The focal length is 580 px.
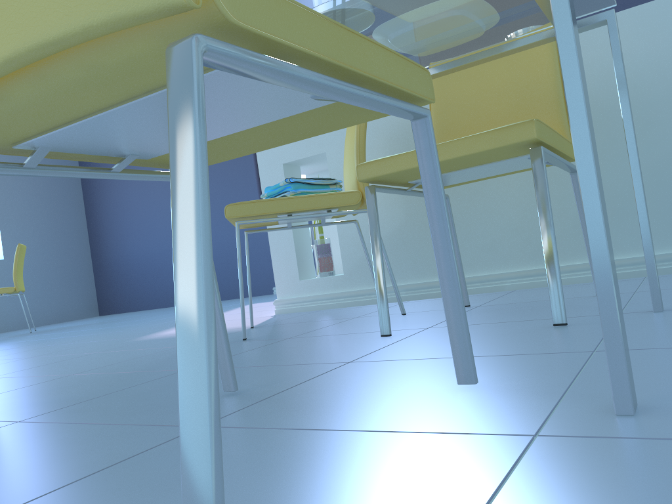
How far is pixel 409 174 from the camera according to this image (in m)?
1.25

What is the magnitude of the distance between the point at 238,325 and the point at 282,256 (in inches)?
15.3

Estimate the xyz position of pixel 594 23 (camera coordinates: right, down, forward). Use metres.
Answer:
(0.48, -0.42, 1.07)

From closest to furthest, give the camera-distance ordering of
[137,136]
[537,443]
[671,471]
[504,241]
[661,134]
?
1. [671,471]
2. [537,443]
3. [137,136]
4. [661,134]
5. [504,241]

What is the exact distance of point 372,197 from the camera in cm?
126

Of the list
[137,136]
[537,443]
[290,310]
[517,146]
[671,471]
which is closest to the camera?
[671,471]

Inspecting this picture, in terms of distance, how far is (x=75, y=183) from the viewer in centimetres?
653

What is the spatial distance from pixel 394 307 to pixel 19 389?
1.13m

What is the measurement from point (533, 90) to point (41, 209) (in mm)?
5930

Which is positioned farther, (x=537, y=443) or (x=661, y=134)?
(x=661, y=134)

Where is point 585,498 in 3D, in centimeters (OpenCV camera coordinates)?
(15, 15, 36)

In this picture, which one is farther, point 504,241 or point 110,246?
point 110,246

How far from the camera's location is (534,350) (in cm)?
86

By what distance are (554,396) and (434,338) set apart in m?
0.52

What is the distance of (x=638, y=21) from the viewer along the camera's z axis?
1.73 m

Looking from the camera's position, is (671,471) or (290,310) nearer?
(671,471)

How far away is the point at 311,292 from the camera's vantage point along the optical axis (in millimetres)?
2387

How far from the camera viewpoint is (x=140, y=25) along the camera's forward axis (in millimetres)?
387

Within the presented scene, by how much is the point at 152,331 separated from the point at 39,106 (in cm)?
219

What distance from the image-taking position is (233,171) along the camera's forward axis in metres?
5.42

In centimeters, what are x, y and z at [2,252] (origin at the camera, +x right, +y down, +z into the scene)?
(-329, 0, 574)

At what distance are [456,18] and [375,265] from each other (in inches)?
20.2

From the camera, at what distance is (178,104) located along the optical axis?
1.11 ft
